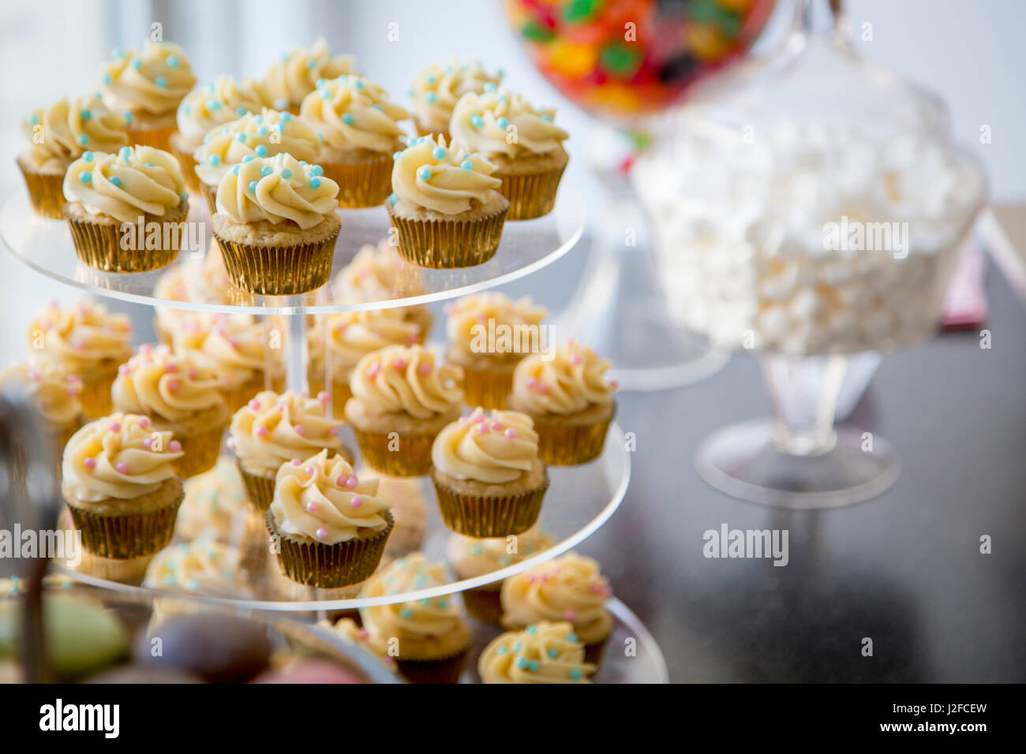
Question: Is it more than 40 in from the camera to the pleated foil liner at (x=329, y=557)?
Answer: no

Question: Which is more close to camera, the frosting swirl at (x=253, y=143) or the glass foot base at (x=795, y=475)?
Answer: the frosting swirl

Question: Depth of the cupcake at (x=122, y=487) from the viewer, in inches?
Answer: about 27.9 in

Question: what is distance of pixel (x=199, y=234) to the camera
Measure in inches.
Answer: about 28.7 in

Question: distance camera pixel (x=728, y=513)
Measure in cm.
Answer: about 83.0 cm

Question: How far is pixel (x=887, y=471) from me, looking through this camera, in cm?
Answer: about 86.0 cm

